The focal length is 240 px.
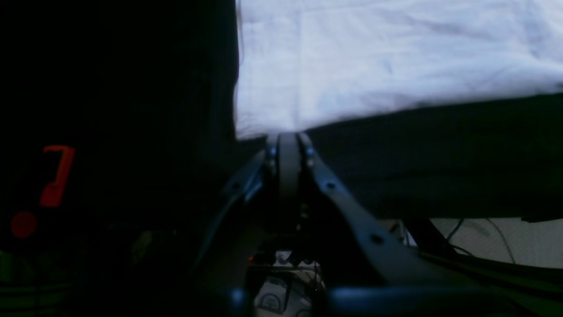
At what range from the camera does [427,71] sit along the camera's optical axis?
16.7 centimetres

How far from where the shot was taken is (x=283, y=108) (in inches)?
7.13

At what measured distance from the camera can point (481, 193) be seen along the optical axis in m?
0.156

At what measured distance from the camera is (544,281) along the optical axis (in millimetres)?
237

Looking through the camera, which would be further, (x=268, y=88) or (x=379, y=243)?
(x=268, y=88)

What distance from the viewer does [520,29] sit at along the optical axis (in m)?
0.166

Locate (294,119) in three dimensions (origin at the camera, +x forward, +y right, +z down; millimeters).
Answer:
(178, 6, -30)

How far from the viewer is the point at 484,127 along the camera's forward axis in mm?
159

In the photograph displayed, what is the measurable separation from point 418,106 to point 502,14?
0.312 feet

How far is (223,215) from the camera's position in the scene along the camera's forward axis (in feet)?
0.235

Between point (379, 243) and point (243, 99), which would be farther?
point (243, 99)

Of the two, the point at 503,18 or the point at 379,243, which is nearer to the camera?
the point at 379,243

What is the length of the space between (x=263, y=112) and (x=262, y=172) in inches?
3.83

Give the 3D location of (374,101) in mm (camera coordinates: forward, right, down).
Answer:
(170, 62, -42)

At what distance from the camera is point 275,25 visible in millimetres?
208

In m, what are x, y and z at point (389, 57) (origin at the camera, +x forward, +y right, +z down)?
(0.177, 0.077, -0.077)

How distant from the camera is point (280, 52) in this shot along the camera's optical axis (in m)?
0.198

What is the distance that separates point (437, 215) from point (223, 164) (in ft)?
0.515

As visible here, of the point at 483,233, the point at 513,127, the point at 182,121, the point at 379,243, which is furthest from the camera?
the point at 483,233

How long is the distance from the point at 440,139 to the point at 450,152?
0.011 m

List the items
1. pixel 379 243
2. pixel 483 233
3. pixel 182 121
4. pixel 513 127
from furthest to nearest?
pixel 483 233 → pixel 182 121 → pixel 513 127 → pixel 379 243

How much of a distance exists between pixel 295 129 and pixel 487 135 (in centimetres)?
12.9

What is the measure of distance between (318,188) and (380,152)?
99 mm
